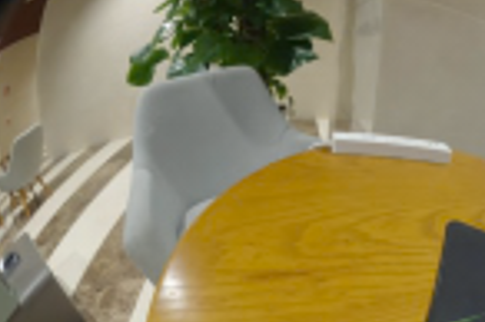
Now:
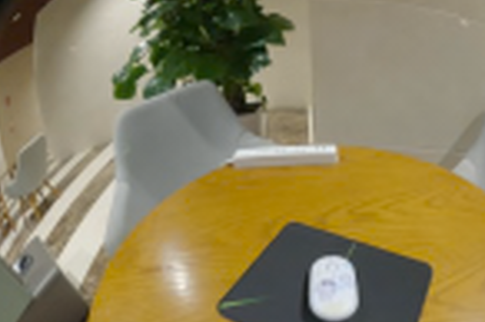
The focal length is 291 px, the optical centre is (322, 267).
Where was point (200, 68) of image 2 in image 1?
[233, 55]
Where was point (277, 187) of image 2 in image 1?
[402, 179]
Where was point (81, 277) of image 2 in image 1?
[74, 284]
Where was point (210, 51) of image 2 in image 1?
[244, 41]
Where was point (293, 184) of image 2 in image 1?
[419, 178]
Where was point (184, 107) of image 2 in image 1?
[220, 91]
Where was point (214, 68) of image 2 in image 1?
[249, 57]
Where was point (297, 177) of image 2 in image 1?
[417, 171]
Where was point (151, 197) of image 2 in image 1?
[174, 191]
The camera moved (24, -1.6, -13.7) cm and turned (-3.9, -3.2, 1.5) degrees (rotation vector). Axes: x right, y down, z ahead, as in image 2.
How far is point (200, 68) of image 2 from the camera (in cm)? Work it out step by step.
Same point in image 1: (233, 55)
Lens distortion: too large to triangulate
Estimated depth ≈ 109.2 cm
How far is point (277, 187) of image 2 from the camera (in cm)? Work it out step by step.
Same point in image 1: (402, 179)
Lens distortion: too large to triangulate
Estimated depth ≈ 56.3 cm
